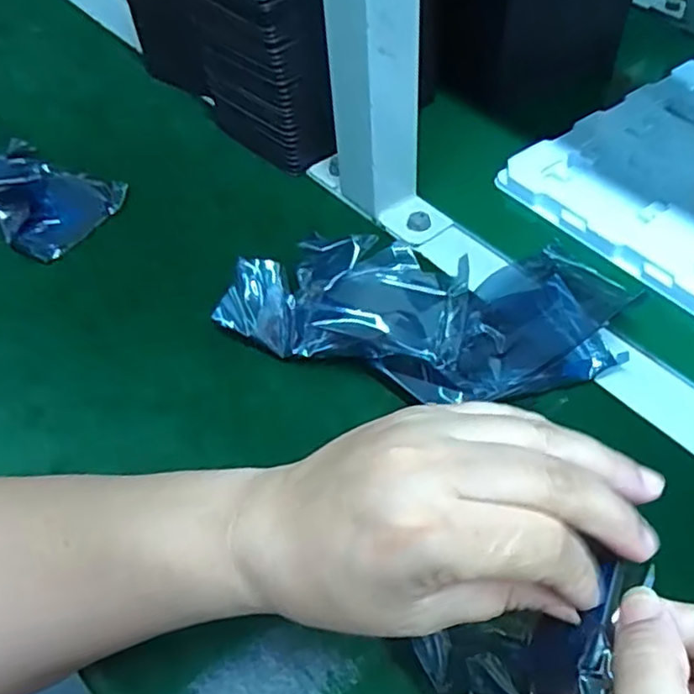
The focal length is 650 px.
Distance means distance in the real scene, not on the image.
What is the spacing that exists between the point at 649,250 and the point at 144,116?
0.412 metres

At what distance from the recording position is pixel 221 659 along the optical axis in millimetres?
279

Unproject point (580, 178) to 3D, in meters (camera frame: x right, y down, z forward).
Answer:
(0.184, -0.129, 0.503)

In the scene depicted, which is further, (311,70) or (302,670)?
(311,70)

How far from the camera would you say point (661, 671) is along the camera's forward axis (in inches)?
6.30

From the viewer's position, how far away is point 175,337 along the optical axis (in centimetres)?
41.3

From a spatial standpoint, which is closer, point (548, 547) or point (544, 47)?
point (548, 547)

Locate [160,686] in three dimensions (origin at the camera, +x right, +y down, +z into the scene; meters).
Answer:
(-0.079, 0.146, 0.275)

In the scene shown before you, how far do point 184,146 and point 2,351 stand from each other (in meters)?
0.222

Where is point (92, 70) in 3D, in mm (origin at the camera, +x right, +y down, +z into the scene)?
(-217, -237, 648)

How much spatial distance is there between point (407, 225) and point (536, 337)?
14.0 centimetres

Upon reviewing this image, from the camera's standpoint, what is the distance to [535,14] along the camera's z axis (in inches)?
21.21

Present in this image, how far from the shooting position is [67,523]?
239mm

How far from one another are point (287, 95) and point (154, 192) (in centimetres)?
11.9

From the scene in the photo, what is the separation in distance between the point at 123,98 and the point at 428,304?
365 mm

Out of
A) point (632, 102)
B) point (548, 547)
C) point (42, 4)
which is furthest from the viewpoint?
point (42, 4)

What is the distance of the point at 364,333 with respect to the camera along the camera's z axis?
38.3 cm

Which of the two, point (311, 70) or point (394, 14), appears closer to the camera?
point (394, 14)

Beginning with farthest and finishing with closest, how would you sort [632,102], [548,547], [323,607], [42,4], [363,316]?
[42,4] > [632,102] > [363,316] > [323,607] > [548,547]

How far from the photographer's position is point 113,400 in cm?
37.9

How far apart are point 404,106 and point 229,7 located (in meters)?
0.129

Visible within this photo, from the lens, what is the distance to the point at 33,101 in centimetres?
61.7

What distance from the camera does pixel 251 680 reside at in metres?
0.270
